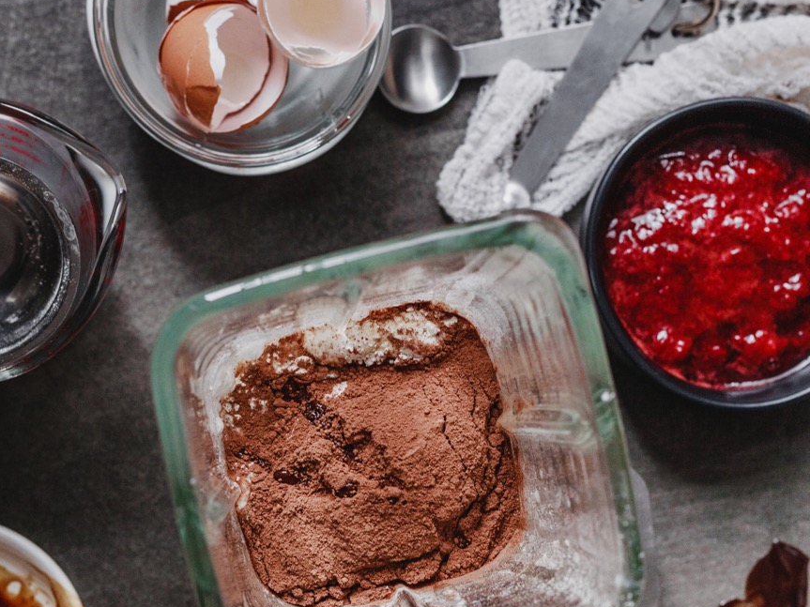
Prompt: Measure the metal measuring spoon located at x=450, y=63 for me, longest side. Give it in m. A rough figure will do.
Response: 0.12 m.

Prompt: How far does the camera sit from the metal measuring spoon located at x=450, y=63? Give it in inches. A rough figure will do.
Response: 21 in.

